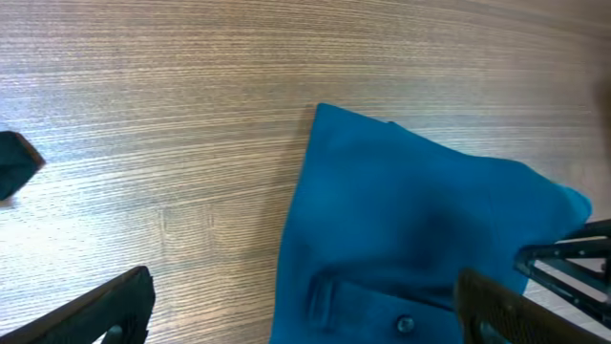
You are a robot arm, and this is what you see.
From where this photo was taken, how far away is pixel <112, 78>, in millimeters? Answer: About 238 millimeters.
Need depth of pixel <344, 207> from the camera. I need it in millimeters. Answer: Its depth is about 281 millimeters.
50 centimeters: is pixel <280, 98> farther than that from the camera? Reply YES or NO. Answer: NO
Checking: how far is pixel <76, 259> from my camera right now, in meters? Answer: That's 0.223 meters.
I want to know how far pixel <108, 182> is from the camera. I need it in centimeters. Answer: Maybe 23.3 centimeters.
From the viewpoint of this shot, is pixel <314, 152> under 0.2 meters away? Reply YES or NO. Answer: NO
